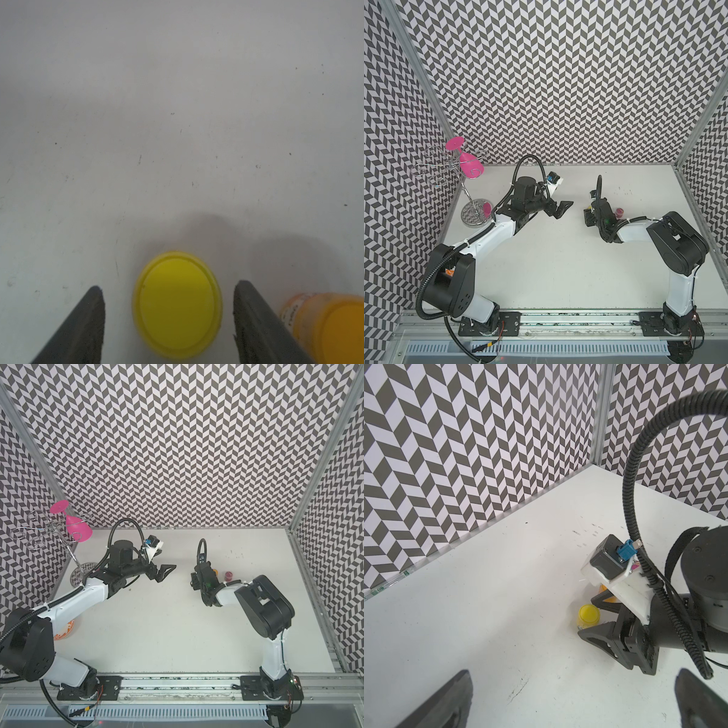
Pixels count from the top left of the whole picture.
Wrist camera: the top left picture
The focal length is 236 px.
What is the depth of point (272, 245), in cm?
13.0
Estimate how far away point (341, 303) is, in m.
0.09
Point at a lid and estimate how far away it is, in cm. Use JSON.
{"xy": [177, 303], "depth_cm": 9.3}
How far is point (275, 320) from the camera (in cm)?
7.2
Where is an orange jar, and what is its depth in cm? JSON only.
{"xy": [349, 329], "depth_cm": 8.7}
